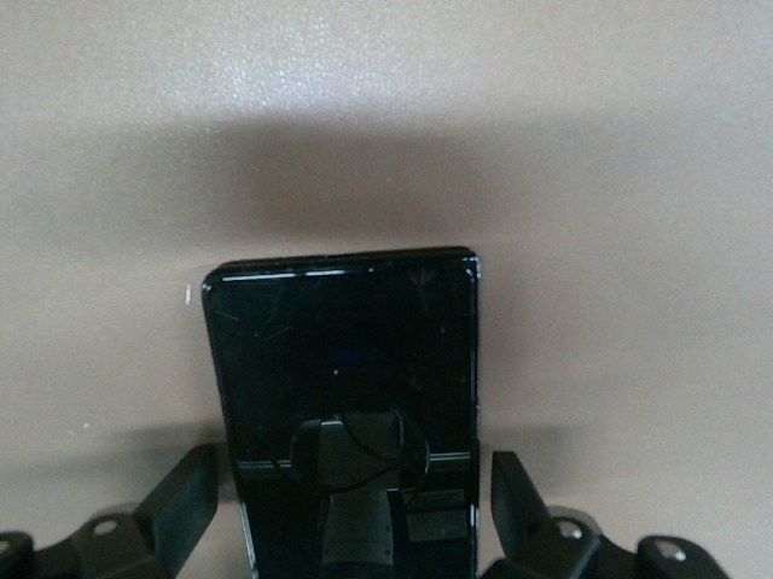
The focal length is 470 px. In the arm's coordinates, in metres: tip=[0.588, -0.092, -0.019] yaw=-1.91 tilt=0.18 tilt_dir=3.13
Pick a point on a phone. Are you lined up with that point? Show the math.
Phone: at (346, 361)
Going straight down, the gripper lands at: (358, 461)
Offset right in the picture ≈ -0.002 m
Offset up in the picture ≈ 0.051 m
Picture right, in the arm's axes = (cos(yaw), sin(yaw)) = (cos(-1.91), sin(-1.91)) = (-0.333, -0.943)
Picture up, in the arm's axes = (-sin(yaw), cos(yaw)) = (0.943, -0.333)
Move = offset right · picture right + offset up · picture up = -0.002 · (-0.333, -0.943) + 0.051 · (0.943, -0.333) = (0.049, -0.015) m
Goal = tip + move = (0.588, -0.092) + (0.049, -0.015) = (0.637, -0.107) m
Length of the move = √(0.049² + (-0.015)²) = 0.051 m
Lined up (within 0.02 m)? 0.051 ≥ 0.02, so no
